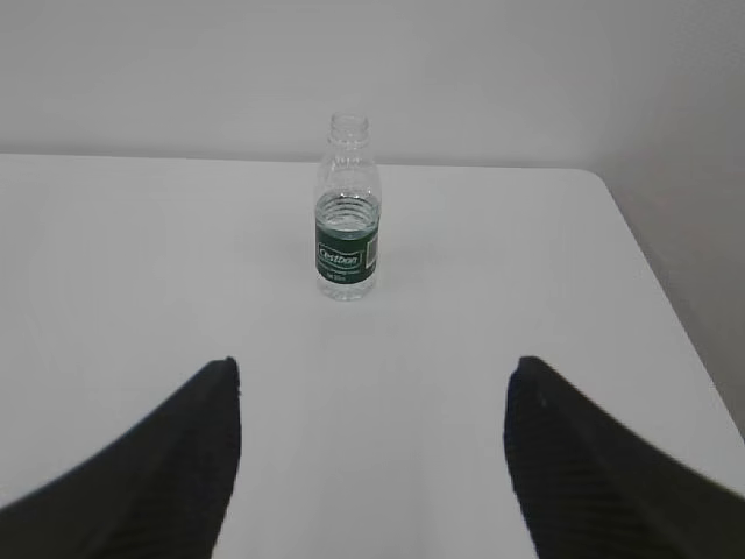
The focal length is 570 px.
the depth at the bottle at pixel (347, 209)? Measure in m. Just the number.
0.482
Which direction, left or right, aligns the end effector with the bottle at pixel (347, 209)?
left
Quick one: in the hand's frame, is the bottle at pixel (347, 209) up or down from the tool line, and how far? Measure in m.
down by 0.088
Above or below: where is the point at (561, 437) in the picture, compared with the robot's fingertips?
below
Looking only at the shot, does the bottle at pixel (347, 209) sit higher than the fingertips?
yes
